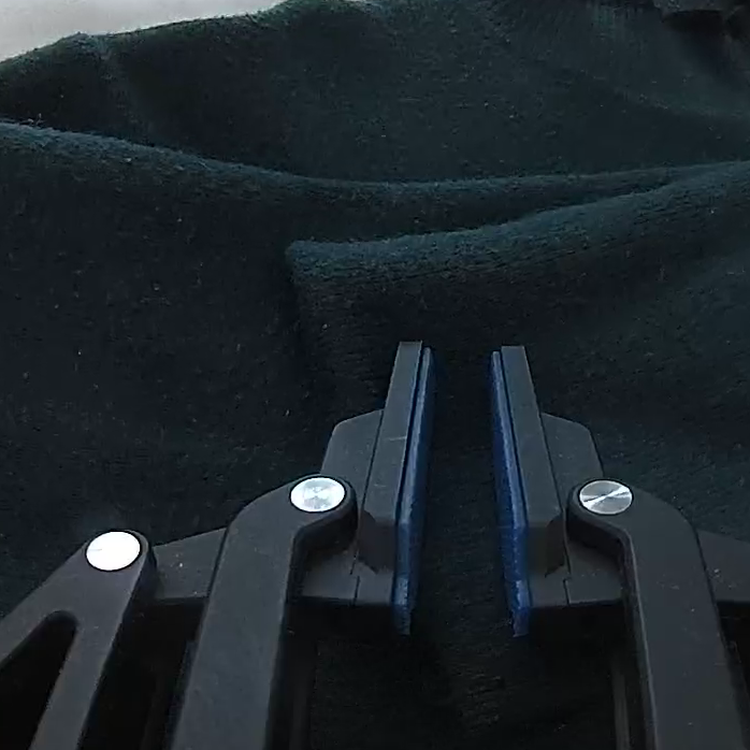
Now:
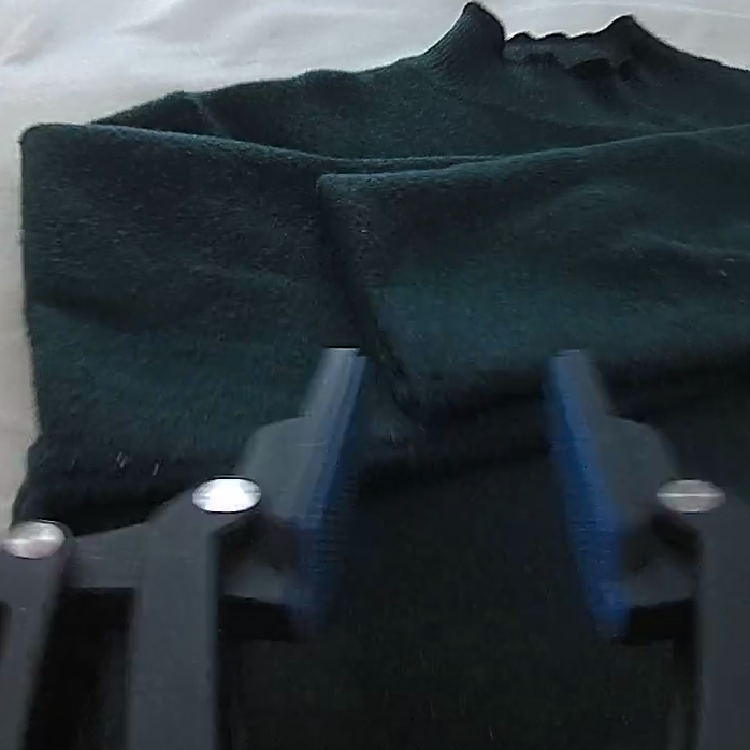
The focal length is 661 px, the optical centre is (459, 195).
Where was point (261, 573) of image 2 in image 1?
on the gripper
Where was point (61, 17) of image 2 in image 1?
out of view
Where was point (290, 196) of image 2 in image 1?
[247, 257]
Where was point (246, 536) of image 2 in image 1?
on the gripper
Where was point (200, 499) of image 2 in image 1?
on the gripper
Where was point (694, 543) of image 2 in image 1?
on the gripper
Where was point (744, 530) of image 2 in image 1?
on the gripper
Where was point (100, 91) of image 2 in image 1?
out of view
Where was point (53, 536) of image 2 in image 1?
on the gripper
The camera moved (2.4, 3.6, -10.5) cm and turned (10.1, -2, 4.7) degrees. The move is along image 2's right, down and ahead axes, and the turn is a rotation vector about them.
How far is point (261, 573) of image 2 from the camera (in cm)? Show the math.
Match in image 1: it moves with the camera, so can't triangulate
Depth ~ 6.8 cm
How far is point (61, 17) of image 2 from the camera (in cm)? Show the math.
Match in image 1: out of view, so can't triangulate
Depth ~ 34.2 cm
